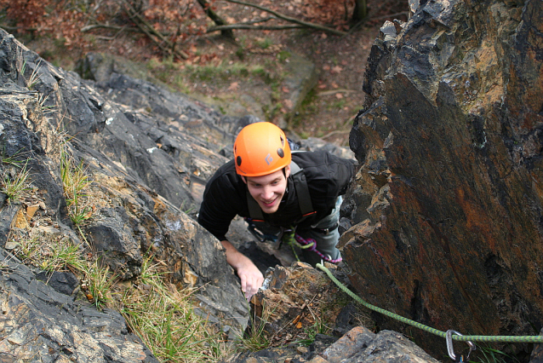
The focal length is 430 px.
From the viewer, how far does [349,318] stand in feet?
9.89

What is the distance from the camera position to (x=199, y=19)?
13547mm

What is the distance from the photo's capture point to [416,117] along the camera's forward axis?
2.23 metres

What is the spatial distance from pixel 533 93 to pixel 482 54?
403 mm

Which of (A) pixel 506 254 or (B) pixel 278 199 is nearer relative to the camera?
(A) pixel 506 254

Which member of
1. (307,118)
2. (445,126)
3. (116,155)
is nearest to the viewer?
(445,126)

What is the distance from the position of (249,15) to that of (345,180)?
1100 cm

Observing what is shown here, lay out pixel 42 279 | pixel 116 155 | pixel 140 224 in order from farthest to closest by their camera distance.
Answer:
pixel 116 155
pixel 140 224
pixel 42 279

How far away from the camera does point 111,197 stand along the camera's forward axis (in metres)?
3.69

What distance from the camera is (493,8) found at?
2.02m

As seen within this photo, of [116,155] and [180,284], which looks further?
[116,155]

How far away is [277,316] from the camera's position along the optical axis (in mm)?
3270

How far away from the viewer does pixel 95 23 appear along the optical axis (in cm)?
1304

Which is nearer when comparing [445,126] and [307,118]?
[445,126]

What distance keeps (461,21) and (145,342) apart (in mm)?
2876

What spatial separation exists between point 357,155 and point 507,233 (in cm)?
126

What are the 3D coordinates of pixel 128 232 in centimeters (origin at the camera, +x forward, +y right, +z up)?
(351, -117, -42)

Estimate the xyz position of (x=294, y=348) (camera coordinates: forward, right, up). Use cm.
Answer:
(298, 16, -116)

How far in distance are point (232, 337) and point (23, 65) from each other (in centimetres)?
313

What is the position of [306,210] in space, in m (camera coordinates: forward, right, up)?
(4.62, 0.38, -0.31)

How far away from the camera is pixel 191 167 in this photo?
6.48 m

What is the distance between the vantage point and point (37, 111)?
10.8 feet

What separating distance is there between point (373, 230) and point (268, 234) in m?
2.91
